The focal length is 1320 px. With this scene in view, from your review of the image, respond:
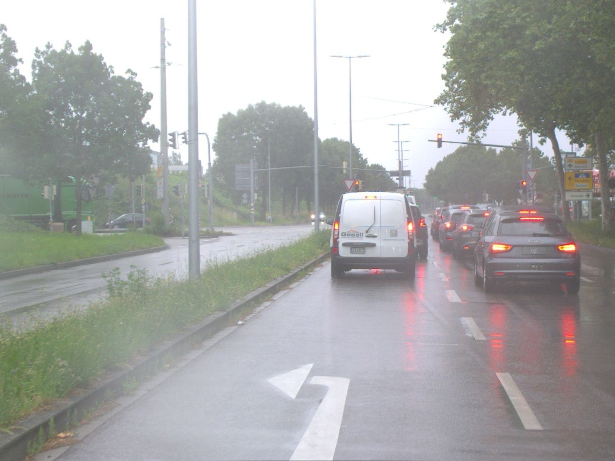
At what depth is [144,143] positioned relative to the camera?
58.8 meters

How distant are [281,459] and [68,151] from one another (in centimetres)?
5055

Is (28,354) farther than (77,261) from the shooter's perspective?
No

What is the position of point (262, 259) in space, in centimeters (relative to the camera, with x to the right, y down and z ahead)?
(-92, 58, 2697)

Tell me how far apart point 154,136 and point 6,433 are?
51.2 meters

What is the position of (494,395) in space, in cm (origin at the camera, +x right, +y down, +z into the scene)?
(150, 132, 1057)

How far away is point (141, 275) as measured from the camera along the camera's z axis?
1382cm

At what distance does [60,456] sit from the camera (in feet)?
26.2

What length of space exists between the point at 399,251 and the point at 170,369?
49.5 ft

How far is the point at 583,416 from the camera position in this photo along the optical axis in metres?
9.61

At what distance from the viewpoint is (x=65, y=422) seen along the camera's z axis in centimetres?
834

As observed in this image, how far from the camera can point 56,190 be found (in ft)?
236

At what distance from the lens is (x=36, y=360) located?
32.8 ft

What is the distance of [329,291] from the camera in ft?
74.3

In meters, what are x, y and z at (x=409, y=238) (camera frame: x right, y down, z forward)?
(2.04, 0.17, 26.50)

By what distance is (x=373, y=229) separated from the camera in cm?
2651

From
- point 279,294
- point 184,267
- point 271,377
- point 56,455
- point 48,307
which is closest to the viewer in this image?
point 56,455

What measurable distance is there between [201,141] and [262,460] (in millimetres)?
12092

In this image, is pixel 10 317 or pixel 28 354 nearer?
pixel 28 354

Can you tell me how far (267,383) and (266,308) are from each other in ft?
24.6

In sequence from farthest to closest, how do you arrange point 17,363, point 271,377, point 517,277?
1. point 517,277
2. point 271,377
3. point 17,363

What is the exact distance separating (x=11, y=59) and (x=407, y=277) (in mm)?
22271

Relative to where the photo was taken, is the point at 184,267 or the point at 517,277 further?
the point at 517,277
